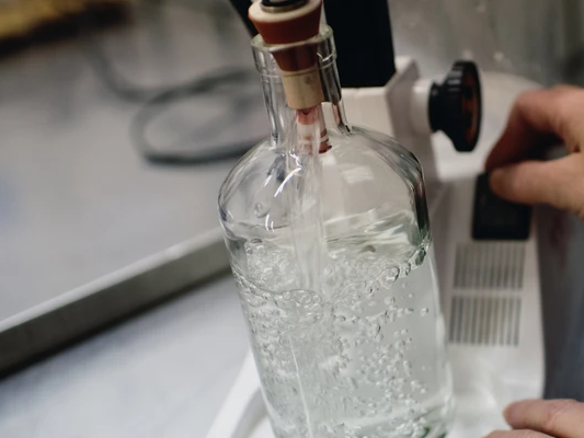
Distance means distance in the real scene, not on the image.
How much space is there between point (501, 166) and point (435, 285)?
0.15 m

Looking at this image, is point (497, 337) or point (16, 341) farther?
point (16, 341)

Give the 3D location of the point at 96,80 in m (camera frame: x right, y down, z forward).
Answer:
(-0.30, -0.22, 1.01)

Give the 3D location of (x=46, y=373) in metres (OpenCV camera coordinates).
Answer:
(-0.19, 0.12, 0.51)

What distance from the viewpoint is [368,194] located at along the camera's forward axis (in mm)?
335

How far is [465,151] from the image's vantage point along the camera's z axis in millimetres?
454

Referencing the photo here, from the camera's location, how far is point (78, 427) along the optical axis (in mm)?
461

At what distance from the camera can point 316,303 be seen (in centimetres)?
34

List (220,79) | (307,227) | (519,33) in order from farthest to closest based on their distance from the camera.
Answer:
(220,79) > (519,33) > (307,227)

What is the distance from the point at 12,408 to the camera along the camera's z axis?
0.48 meters

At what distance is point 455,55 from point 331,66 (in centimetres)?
41

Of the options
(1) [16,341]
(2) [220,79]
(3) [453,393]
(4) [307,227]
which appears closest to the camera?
(4) [307,227]

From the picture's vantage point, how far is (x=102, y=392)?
0.48 meters

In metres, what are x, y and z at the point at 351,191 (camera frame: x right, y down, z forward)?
(0.03, -0.01, 0.34)

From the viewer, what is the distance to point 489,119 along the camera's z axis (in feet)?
1.90

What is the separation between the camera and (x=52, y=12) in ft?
3.61

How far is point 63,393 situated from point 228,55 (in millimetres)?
630

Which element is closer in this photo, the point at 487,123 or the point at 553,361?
the point at 553,361

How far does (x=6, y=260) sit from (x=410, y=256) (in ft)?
1.43

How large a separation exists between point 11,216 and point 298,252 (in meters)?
0.47

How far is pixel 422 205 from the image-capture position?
1.14 ft

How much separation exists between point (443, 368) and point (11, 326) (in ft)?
1.08
